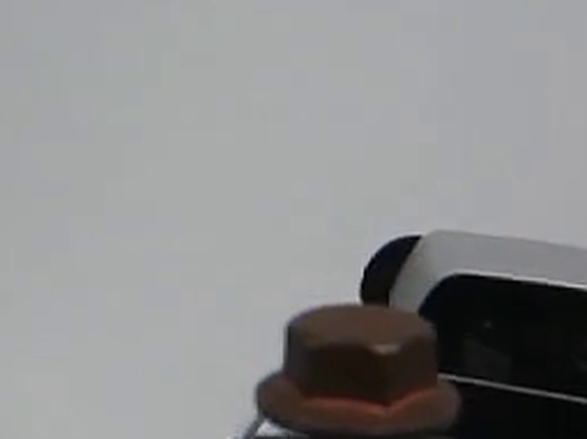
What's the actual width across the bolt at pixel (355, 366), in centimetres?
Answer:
About 1.6 centimetres.
